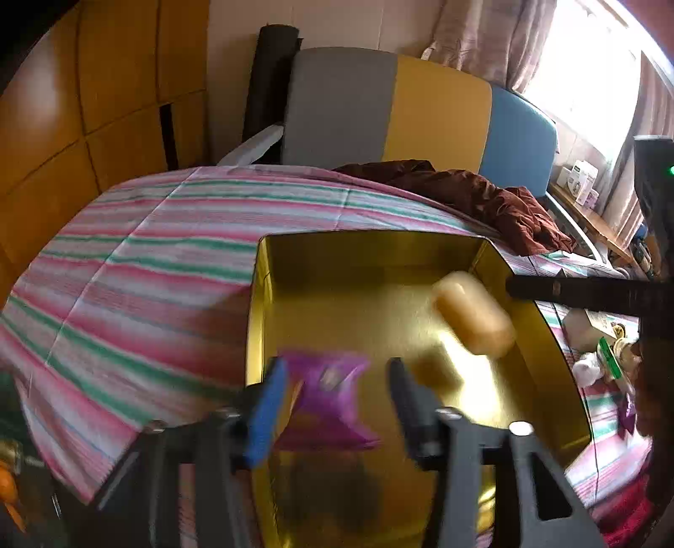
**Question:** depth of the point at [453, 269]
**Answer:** 12.3 inches

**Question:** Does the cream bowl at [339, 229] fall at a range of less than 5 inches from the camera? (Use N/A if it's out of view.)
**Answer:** N/A

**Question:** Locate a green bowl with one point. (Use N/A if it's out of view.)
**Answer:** N/A

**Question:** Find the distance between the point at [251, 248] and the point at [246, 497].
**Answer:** 10.6 inches

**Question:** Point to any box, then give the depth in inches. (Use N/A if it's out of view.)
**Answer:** [544, 337], 7.9 inches

